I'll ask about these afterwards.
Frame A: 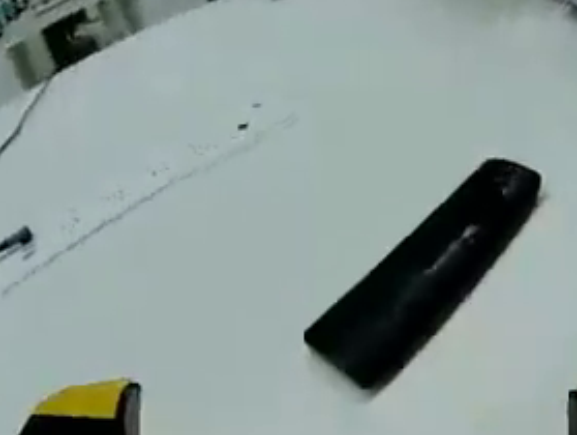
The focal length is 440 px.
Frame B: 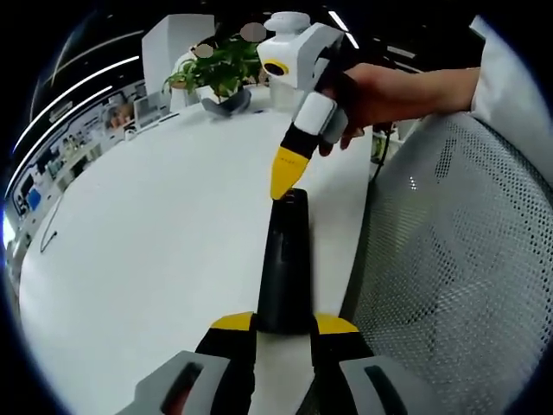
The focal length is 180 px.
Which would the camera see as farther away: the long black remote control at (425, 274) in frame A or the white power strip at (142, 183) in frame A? the white power strip
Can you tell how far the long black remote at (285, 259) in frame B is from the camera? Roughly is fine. 137mm
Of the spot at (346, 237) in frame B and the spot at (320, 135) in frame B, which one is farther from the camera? the spot at (346, 237) in frame B
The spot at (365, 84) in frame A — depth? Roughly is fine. 369mm
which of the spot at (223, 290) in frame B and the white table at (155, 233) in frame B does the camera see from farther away the white table at (155, 233) in frame B
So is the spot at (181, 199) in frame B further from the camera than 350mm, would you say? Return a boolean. false
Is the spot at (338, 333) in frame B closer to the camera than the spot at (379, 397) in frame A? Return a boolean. true
